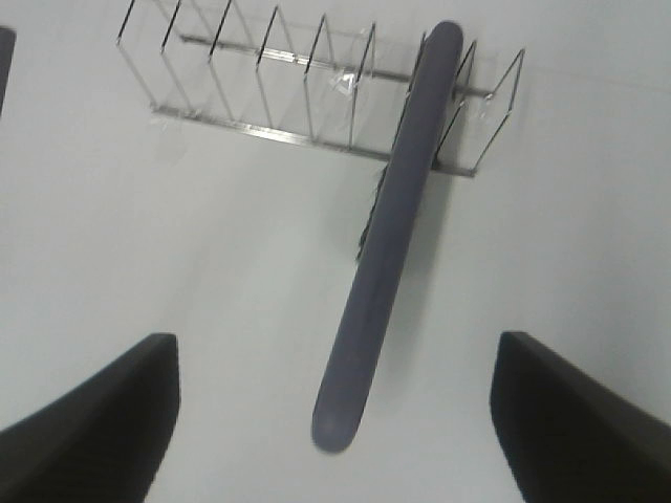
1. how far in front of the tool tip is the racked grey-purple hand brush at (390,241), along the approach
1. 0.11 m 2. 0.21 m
2
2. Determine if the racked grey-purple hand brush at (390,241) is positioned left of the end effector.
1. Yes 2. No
2
